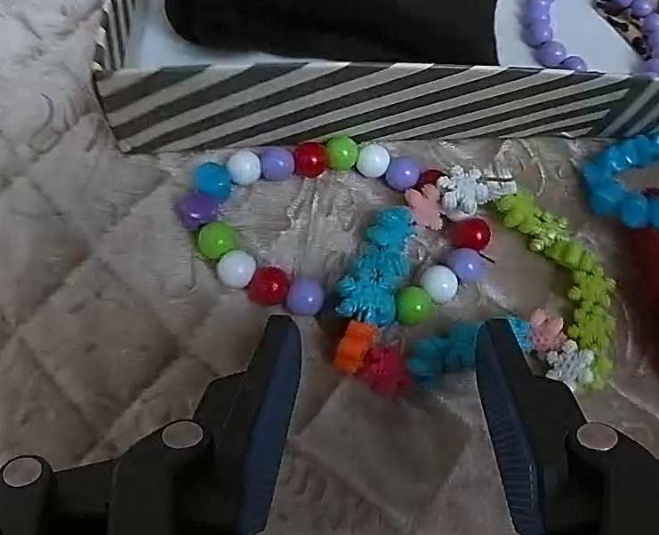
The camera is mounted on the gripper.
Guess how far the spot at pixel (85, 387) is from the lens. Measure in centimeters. 12.3 centimeters.
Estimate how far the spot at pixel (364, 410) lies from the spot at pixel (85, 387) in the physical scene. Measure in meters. 0.068 meters.
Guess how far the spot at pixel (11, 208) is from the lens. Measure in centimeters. 13.9 centimeters.
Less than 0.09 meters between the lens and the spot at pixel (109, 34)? No.
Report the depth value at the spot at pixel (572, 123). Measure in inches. 6.1 inches.
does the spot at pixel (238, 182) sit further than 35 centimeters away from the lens No.
